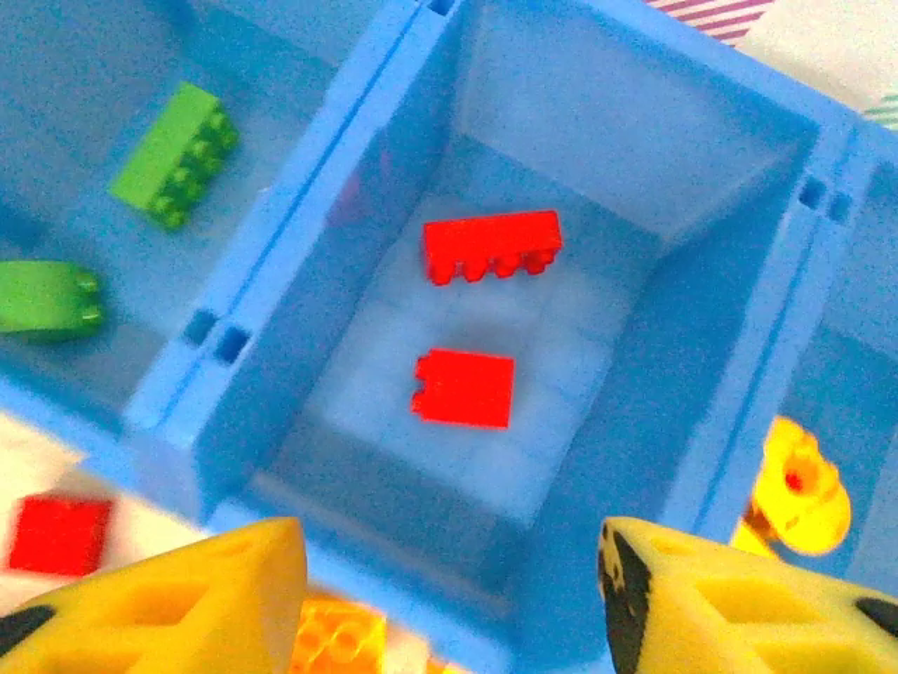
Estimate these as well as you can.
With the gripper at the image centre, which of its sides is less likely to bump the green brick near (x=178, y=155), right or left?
right

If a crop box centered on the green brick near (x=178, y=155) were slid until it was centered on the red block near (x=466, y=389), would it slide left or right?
right

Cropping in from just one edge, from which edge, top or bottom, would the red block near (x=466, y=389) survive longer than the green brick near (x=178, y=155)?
top

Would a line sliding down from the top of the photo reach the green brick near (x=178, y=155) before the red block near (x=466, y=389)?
yes

